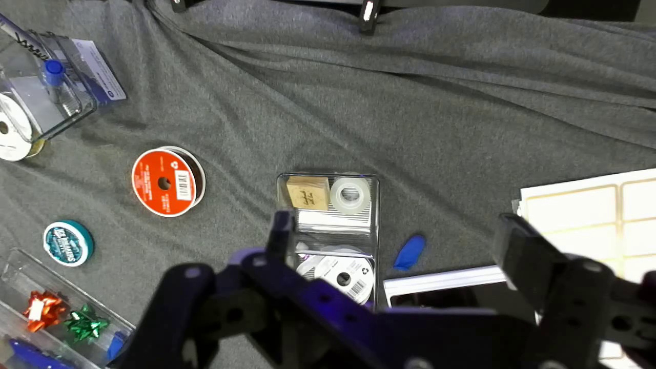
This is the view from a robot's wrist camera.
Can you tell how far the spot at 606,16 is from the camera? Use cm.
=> ~41.3 cm
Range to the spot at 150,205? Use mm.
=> ~546 mm
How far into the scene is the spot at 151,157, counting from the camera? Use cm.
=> ~53.0 cm
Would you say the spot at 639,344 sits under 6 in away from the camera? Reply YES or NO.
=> YES
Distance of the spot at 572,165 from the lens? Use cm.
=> ~46.3 cm
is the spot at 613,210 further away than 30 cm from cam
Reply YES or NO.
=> YES
